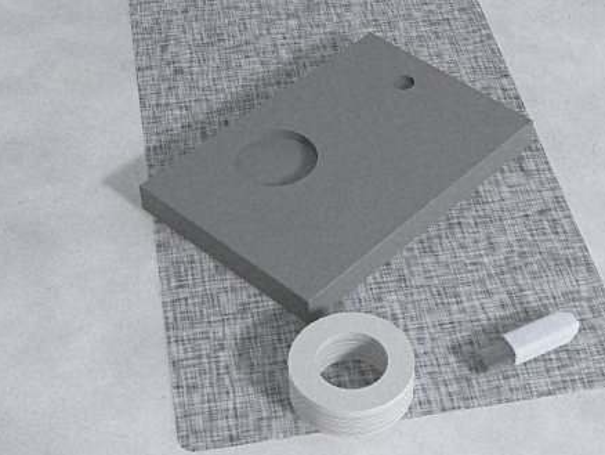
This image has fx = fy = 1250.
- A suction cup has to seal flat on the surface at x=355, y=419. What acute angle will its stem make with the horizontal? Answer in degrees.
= 0
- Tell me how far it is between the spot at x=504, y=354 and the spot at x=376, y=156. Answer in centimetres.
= 13.7
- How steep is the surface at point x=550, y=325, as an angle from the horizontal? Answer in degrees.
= 1
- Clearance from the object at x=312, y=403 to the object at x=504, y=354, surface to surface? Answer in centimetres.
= 2.9
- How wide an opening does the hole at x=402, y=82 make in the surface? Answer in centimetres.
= 1.3
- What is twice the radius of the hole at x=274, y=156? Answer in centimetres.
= 4.4
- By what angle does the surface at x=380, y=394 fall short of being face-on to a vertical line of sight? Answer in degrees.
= 0
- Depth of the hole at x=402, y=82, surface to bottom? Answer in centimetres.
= 0.4
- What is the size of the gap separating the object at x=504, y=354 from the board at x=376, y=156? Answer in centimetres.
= 7.0
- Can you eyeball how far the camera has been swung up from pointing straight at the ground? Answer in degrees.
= 45
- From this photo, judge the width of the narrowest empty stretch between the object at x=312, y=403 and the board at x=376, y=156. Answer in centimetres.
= 1.3
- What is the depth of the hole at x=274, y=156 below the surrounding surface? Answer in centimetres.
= 0.6
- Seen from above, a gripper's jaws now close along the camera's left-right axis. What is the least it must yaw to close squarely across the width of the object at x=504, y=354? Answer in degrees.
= 65
